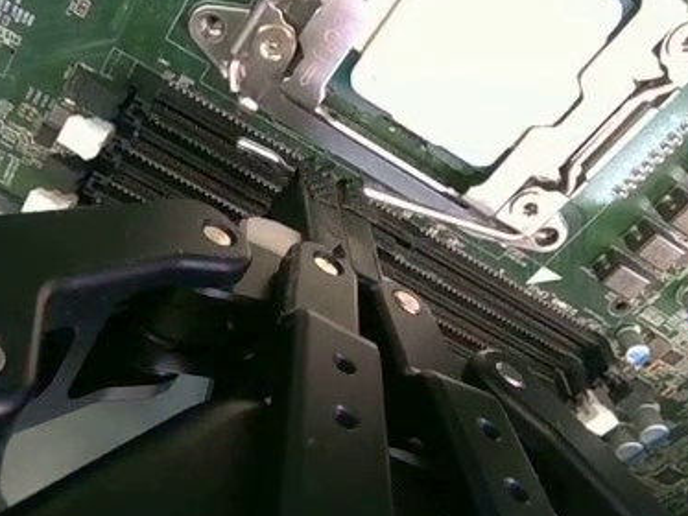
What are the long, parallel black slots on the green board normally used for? Holding memory modules
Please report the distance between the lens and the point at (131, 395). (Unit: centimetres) 10.6 centimeters
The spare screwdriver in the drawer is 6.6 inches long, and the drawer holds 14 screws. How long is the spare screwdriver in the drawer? The spare screwdriver is 6.6 inches long.
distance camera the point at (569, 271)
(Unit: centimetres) 19.1 centimeters
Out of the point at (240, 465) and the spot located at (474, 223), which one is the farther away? the spot located at (474, 223)
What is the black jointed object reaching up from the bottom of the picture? It is a robotic gripper with metal pins at its joints.
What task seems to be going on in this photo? A robotic gripper seems to be working on the components of a computer motherboard.
